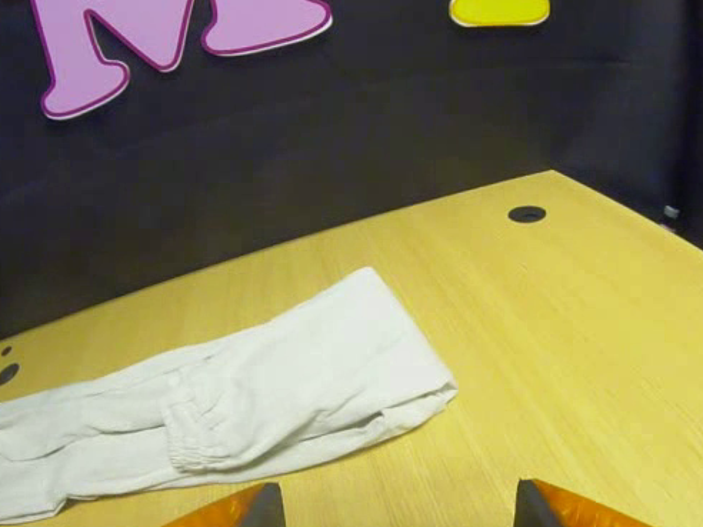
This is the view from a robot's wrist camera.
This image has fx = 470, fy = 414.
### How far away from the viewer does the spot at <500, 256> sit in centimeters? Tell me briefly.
54.8 cm or so.

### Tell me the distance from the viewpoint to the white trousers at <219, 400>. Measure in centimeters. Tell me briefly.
35.9 cm.

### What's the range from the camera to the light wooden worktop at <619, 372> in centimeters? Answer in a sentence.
I'd estimate 33.8 cm.

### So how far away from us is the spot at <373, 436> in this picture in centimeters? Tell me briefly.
Close to 32.4 cm.

